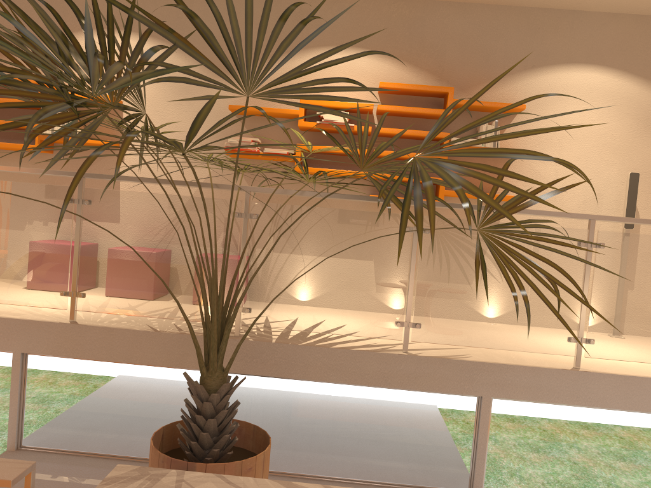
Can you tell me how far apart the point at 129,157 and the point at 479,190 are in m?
3.80

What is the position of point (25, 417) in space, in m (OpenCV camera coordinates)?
(-1.81, 1.05, 3.41)

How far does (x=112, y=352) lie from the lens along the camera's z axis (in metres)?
3.33

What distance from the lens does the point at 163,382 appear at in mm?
3371

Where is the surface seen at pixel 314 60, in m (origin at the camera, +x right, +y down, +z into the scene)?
(-0.04, -0.70, 2.13)

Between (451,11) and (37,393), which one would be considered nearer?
(37,393)

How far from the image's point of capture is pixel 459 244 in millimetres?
3261

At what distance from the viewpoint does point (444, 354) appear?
335 cm

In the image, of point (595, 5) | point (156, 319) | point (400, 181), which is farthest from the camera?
point (595, 5)

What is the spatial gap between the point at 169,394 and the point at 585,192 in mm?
3563

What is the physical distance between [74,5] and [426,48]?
3117mm

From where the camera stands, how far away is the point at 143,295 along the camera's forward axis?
335 centimetres

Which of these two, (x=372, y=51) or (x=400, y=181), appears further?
(x=372, y=51)

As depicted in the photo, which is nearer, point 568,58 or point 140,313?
point 140,313

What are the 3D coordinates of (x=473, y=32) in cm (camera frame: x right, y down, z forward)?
(121, -173, 460)

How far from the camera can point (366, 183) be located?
15.4ft

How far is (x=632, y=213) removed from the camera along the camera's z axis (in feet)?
14.6

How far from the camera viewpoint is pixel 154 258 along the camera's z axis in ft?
10.9

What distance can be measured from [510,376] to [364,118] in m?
2.41

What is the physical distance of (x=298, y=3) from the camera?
186 centimetres

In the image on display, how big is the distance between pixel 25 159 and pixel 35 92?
2.82 m

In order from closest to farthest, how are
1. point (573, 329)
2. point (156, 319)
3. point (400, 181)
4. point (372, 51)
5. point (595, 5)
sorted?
1. point (400, 181)
2. point (372, 51)
3. point (573, 329)
4. point (156, 319)
5. point (595, 5)

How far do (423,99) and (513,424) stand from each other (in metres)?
2.63
